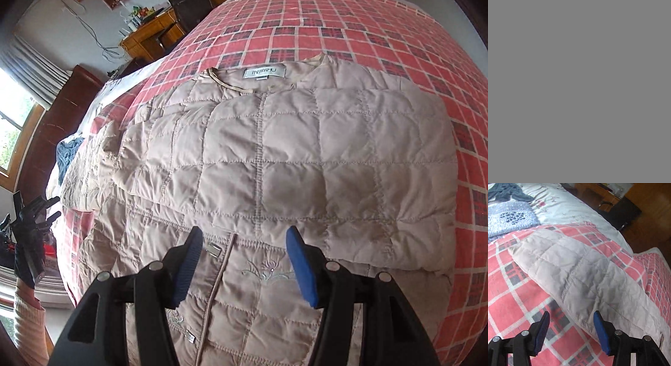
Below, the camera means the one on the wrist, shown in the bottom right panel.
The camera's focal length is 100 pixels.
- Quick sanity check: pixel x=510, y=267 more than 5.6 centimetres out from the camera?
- yes
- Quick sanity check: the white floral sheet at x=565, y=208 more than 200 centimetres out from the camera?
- no
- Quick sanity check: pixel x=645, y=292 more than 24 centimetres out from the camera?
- yes
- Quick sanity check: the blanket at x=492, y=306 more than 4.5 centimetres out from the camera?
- yes
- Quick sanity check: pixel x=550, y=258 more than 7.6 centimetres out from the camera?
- yes
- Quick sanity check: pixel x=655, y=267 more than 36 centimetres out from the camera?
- yes
